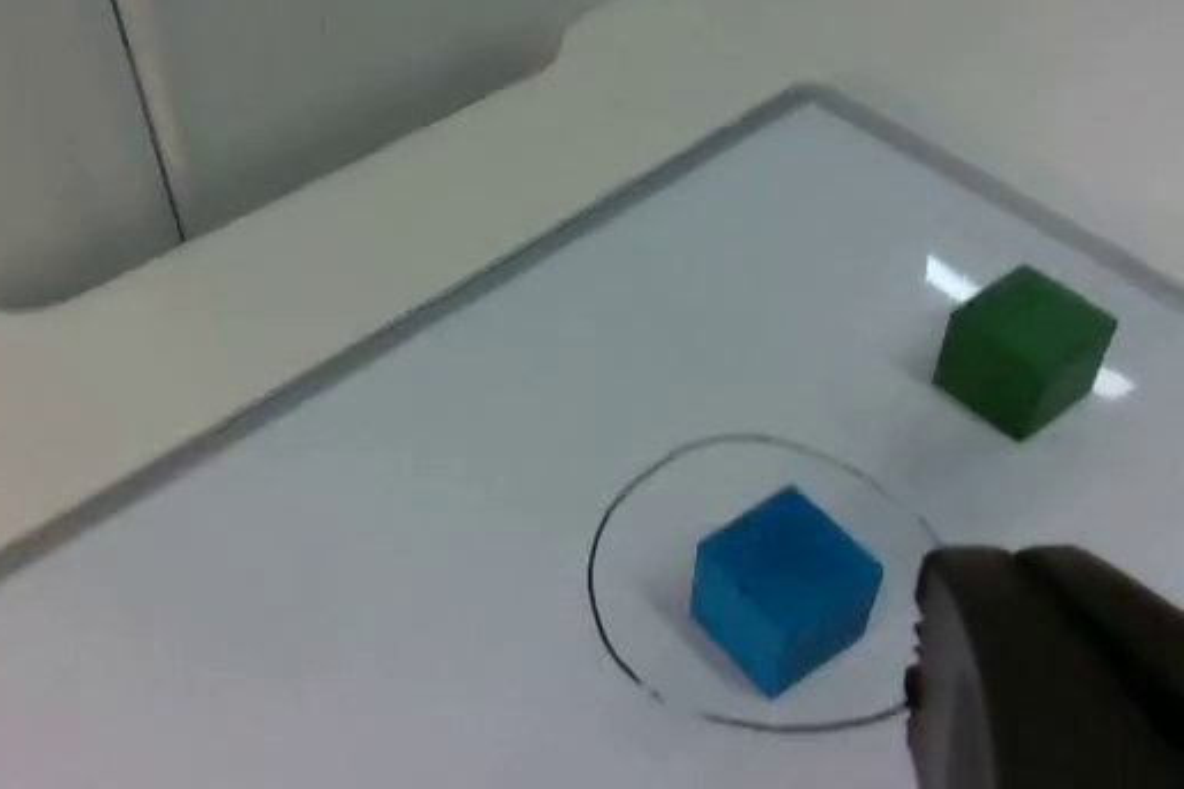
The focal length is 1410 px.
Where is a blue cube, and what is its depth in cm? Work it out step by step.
Position in the image: (787, 590)
Endpoints: (724, 524), (840, 649)
Span in pixels = √((840 − 724)² + (649 − 524)²) = 171 px
Physical span ≈ 6.5 cm
Distance = focal length × physical span / span in pixels = 1410 × 6.5 / 171 = 53.6 cm
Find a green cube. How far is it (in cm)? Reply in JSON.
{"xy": [1024, 348], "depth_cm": 59.3}
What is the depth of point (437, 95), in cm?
87.7
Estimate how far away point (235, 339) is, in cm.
70.3
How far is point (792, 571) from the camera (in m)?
0.516
